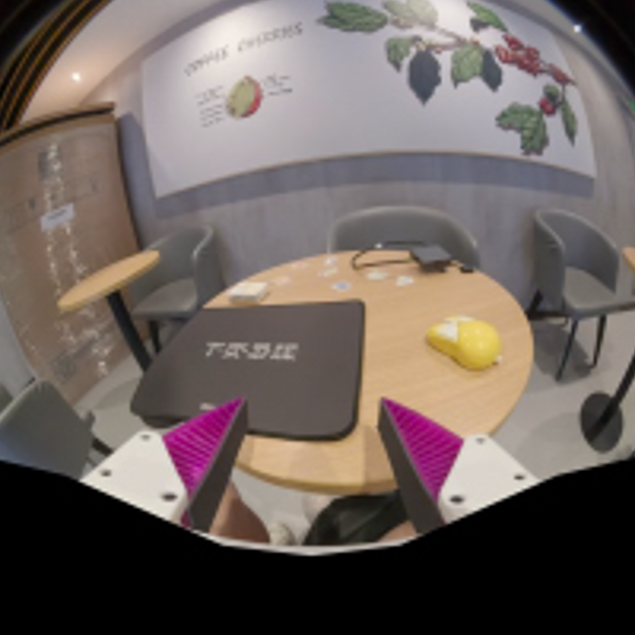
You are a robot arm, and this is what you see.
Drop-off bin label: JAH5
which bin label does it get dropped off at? JAH5
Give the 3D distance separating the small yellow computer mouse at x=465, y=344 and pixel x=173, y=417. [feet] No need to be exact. around 1 foot
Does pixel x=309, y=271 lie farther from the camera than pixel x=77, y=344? no
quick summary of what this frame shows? A two-fingered gripper with magenta pads faces a round table holding a dark mat-like case, a yellow rounded object and some small items, with gray chairs and a botanical wall mural behind.
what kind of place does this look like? a cafe-style seating area
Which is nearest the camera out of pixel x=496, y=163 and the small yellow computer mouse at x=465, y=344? the small yellow computer mouse at x=465, y=344
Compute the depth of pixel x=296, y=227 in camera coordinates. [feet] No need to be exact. around 5 feet
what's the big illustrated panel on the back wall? It's a mural of a plant branch with green leaves and red berries.
